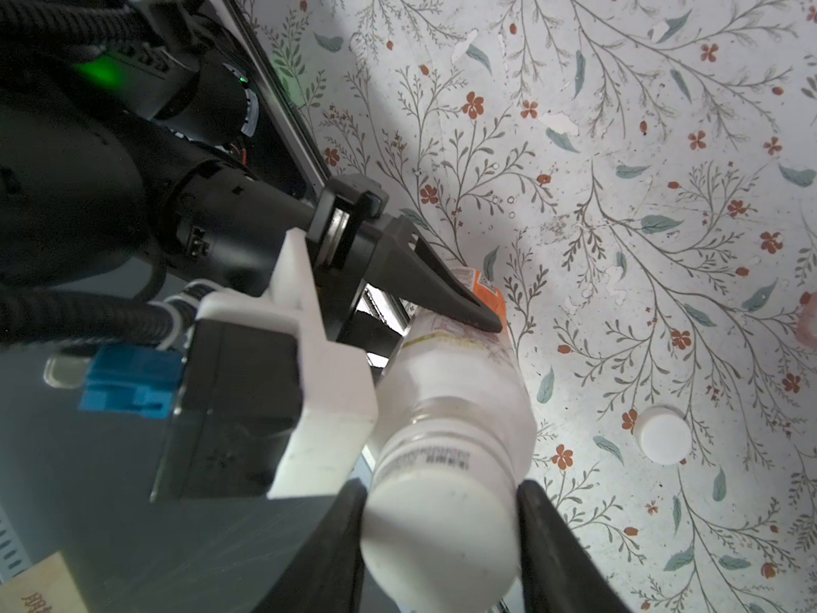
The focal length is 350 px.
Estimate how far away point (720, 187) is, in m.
0.272
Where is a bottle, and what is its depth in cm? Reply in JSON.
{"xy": [454, 432], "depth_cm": 9.1}
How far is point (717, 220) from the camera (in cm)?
27.3
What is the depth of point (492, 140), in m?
0.290
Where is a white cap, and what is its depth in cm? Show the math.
Location: (660, 430)
Endpoints: (639, 448), (685, 422)
Size in the image = sqrt((685 - 639)^2 + (448 - 422)^2) = 53 px
Real size ≈ 4.0 cm
Depth = focal length * real size / size in the image = 350 * 4.0 / 53 = 26.4 cm
